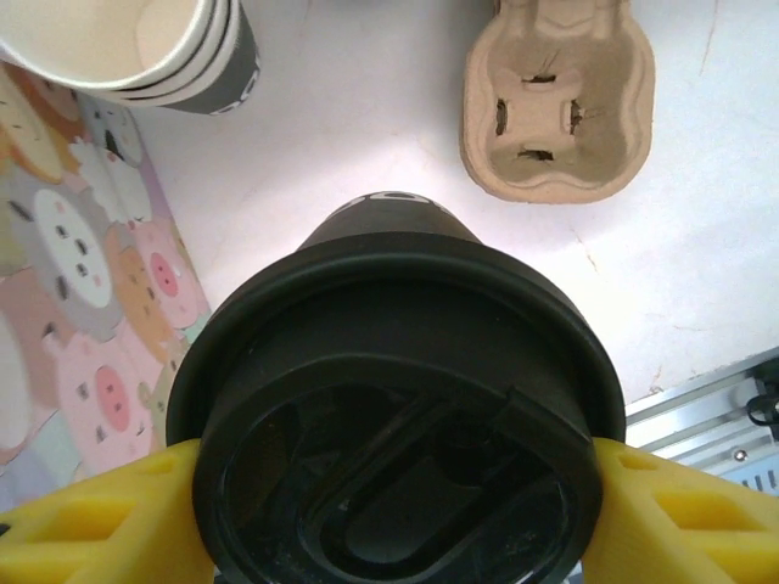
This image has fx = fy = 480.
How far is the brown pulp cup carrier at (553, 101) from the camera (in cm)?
26.9
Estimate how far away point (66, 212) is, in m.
0.20
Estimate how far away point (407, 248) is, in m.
0.07
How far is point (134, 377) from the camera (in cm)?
20.7
